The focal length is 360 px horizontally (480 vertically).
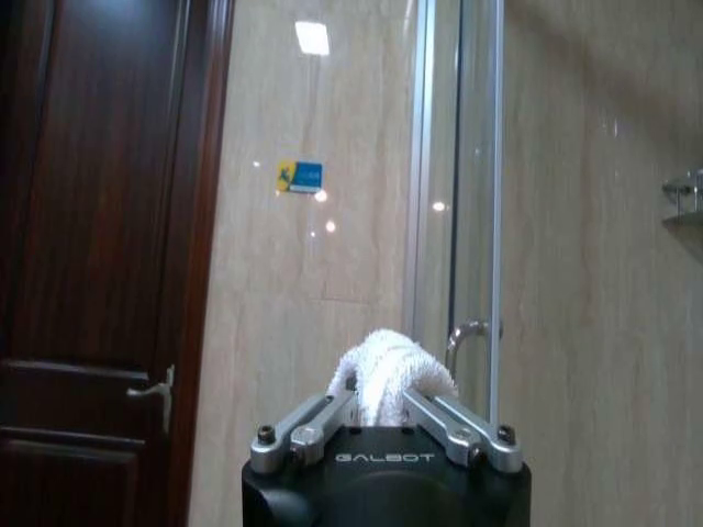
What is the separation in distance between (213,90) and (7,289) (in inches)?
30.04

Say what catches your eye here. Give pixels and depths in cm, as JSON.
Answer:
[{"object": "towel", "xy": [385, 372], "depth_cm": 16.3}, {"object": "glossy wall tiles", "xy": [313, 40], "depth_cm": 97.9}]

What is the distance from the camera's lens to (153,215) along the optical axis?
104.6cm

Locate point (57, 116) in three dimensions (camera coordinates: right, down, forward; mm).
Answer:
(-918, -352, 1082)

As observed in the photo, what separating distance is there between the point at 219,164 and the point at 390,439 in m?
0.938

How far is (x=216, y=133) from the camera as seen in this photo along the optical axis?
0.951 m

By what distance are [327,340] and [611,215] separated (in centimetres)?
76.8

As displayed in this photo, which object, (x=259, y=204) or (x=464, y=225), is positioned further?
(x=259, y=204)

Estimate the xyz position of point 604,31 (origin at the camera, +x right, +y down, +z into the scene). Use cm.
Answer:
(67.7, -48.7, 96.2)

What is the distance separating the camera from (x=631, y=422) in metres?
0.861

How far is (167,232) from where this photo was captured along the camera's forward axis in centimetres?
103.9

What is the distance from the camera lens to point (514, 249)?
2.993 feet

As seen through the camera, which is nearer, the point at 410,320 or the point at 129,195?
the point at 410,320

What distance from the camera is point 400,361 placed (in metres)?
0.166

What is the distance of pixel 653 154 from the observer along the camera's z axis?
92.4 cm

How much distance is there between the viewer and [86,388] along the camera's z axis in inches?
39.47

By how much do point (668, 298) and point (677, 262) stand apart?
7.3cm

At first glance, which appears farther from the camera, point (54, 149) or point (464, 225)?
point (54, 149)
